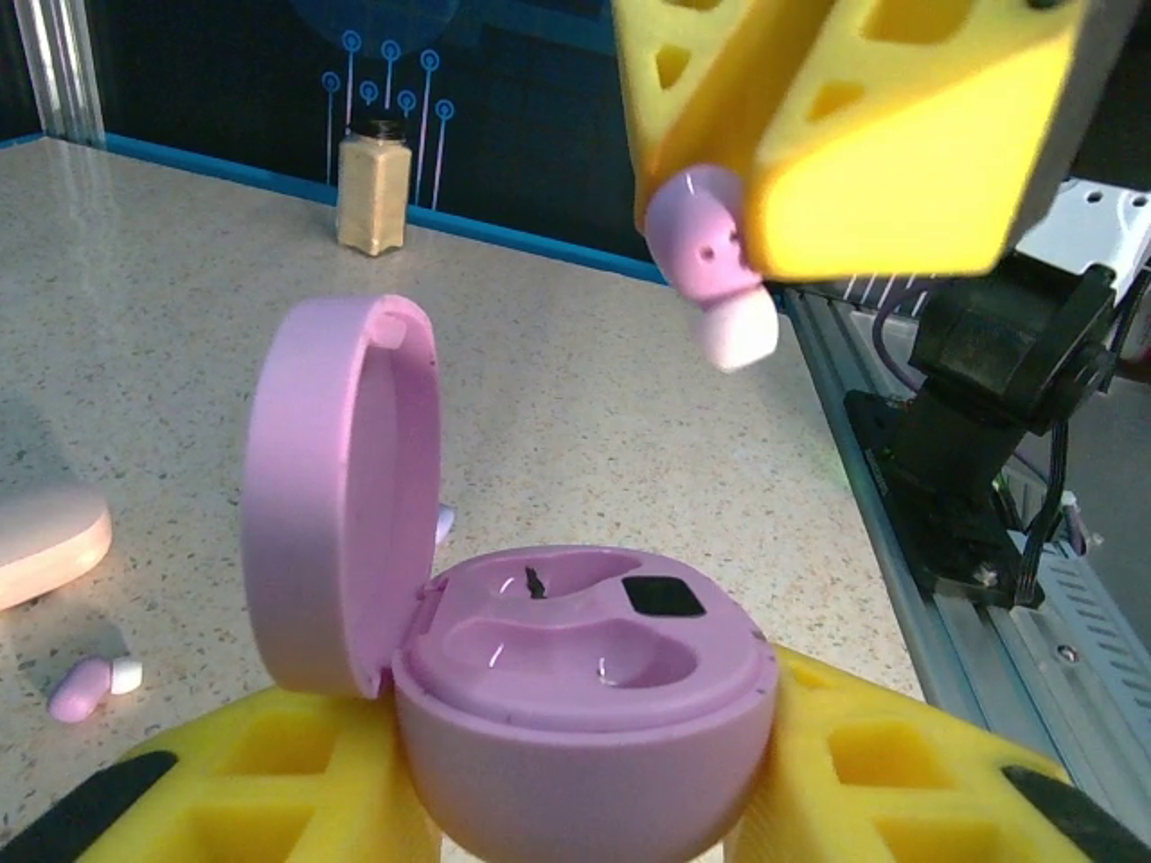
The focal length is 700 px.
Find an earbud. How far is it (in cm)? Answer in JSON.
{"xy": [711, 268], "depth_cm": 8.4}
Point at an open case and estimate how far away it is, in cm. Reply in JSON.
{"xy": [576, 693], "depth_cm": 5.8}
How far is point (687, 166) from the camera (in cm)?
9.1
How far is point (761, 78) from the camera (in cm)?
9.4
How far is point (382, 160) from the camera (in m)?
0.52
